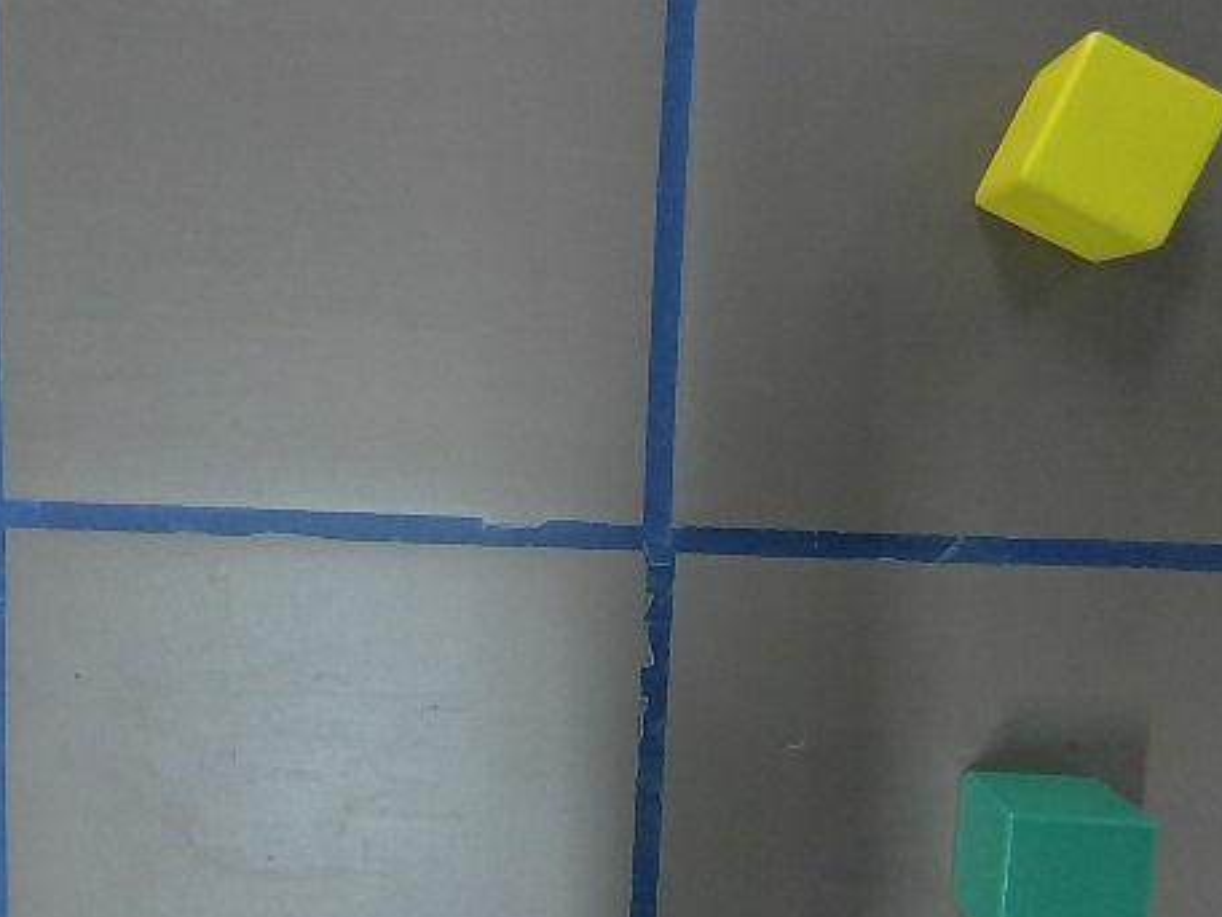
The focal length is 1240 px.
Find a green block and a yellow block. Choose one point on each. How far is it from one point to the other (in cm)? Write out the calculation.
Green block: at (1057, 853), depth ≈ 40.1 cm
Yellow block: at (1102, 154), depth ≈ 37.7 cm
Difference in the image plane ≈ 21.8 cm
Depth difference = 40.1 - 37.7 = 2.4 cm
Straight-line distance = √(difference in the image plane² + depth difference²) = √(21.8² + 2.4²) = 21.9 cm
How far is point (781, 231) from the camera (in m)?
0.43
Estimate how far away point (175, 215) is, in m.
0.43
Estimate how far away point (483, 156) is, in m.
0.43
